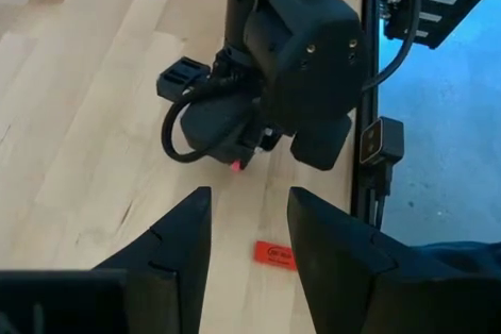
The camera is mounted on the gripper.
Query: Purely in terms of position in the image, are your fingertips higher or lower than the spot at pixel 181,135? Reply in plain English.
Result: The fingertips are lower in the image.
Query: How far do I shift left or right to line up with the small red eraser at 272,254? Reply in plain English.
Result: Around 44 mm right.
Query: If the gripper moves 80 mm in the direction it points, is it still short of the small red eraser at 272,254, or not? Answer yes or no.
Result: yes
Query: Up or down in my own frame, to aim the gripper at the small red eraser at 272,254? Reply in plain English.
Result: Move the gripper down.
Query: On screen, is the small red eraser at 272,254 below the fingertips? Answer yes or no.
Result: Yes.
